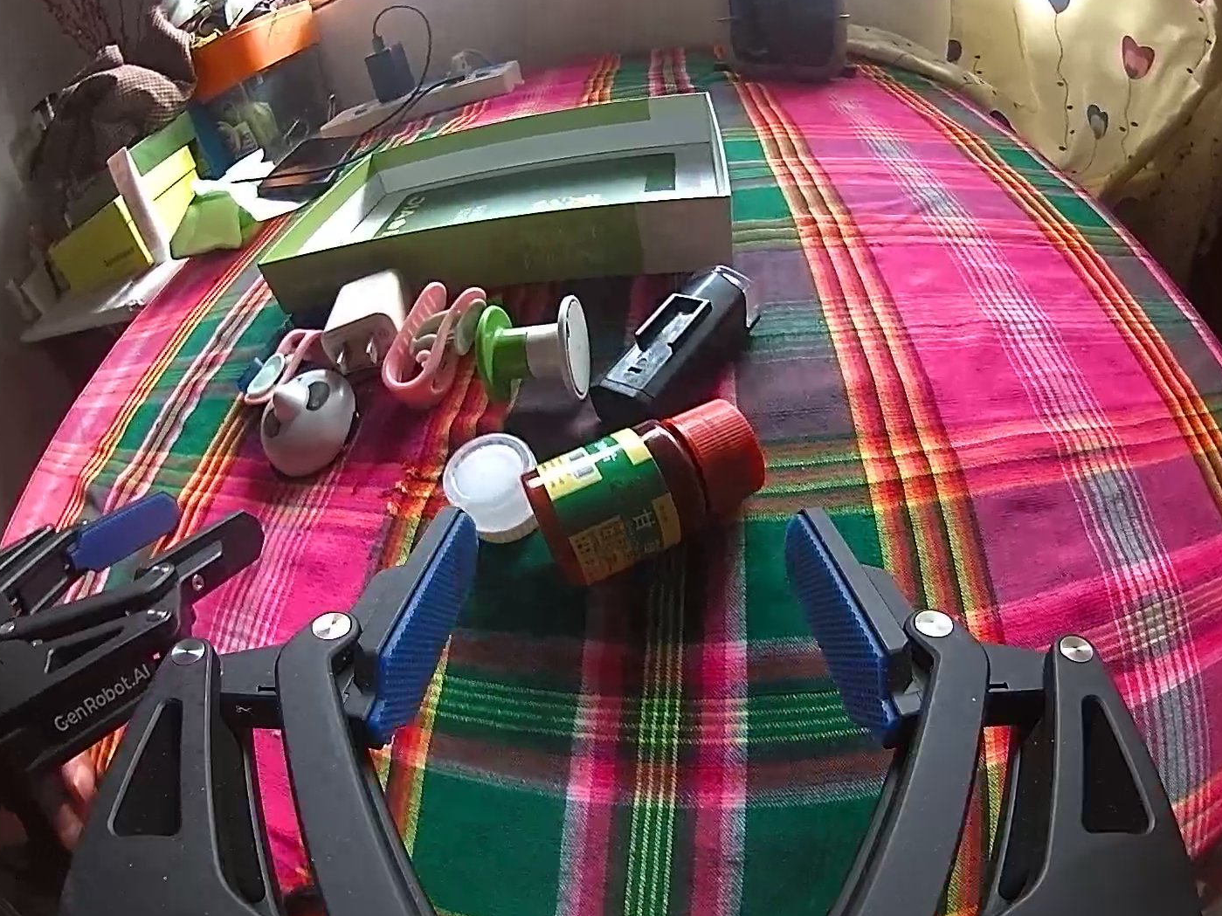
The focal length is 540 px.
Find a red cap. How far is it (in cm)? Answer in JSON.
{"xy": [719, 437], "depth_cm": 12.8}
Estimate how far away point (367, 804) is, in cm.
4.0
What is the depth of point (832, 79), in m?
0.427
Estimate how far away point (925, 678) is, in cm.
6.2
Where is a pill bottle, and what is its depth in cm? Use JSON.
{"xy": [627, 496], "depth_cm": 11.8}
